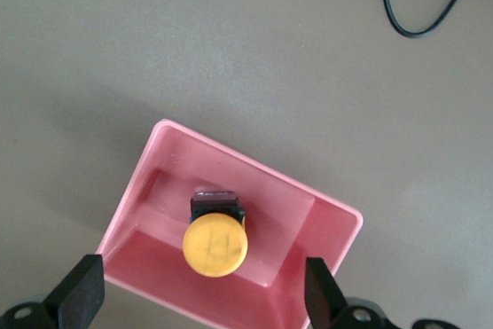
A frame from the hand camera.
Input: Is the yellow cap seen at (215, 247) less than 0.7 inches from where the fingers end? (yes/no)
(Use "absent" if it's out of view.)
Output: No
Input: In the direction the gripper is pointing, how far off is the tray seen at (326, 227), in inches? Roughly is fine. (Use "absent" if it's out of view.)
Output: 3
